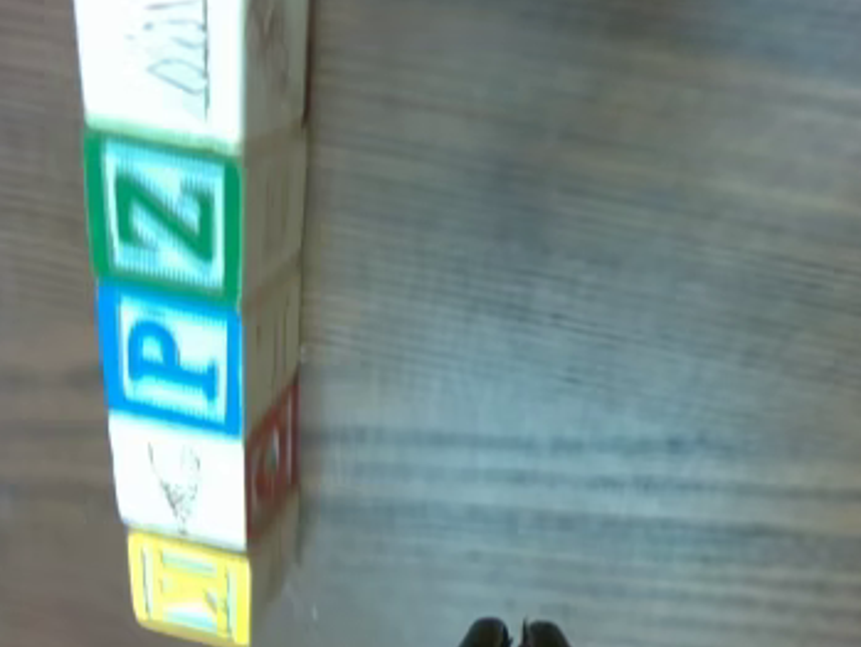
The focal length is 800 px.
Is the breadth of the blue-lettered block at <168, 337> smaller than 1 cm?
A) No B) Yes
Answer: A
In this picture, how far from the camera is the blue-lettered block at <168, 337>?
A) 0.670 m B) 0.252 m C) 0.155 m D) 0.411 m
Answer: C
